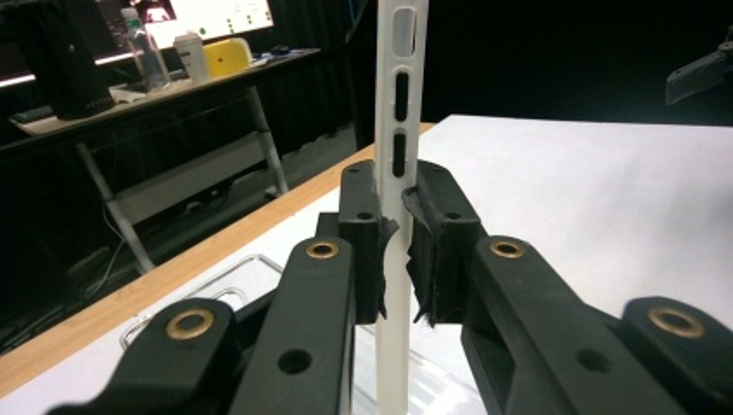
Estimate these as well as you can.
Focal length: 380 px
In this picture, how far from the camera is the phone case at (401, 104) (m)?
The depth is 0.095 m.
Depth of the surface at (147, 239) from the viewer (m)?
It's about 1.761 m away.
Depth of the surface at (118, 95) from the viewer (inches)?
Roughly 43.7 in.
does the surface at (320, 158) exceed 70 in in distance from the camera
yes
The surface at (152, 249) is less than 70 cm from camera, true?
no
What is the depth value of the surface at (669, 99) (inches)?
The surface at (669, 99) sits about 11.9 in away.
